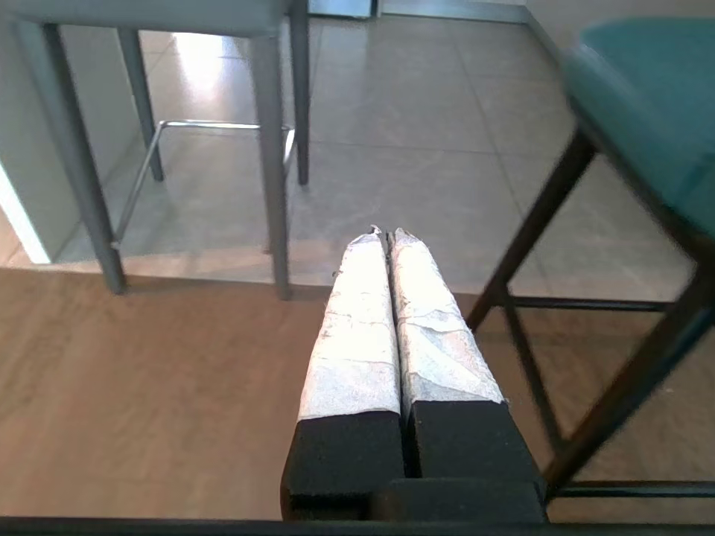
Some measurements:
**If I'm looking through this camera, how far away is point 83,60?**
Roughly 1.118 m.

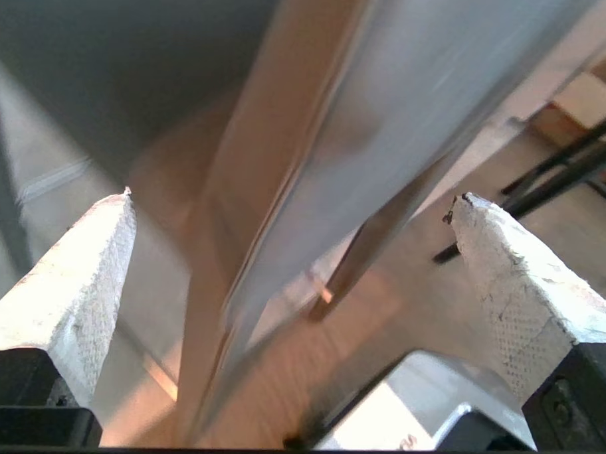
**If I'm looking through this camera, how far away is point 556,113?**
Roughly 1.497 m.

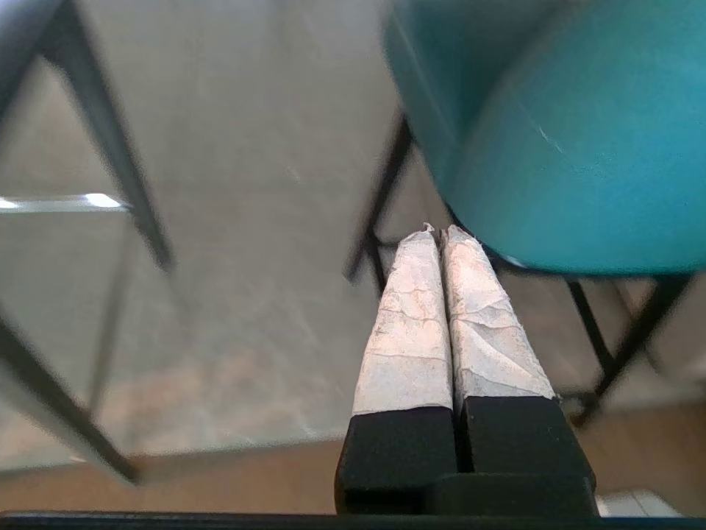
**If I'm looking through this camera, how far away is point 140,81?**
Roughly 1.354 m.

